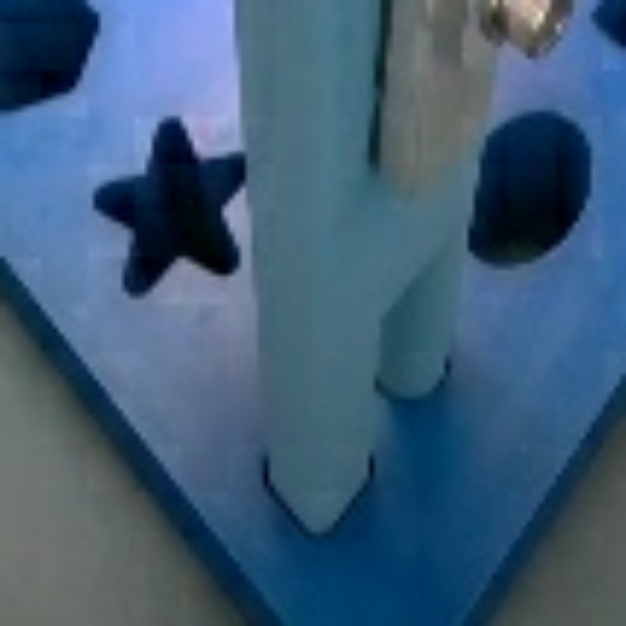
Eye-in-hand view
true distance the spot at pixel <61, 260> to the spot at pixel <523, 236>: 5.8in
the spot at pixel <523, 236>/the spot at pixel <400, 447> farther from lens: The spot at pixel <523, 236>
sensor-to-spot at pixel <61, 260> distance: 9.9in
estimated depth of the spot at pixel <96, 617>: 10.5in
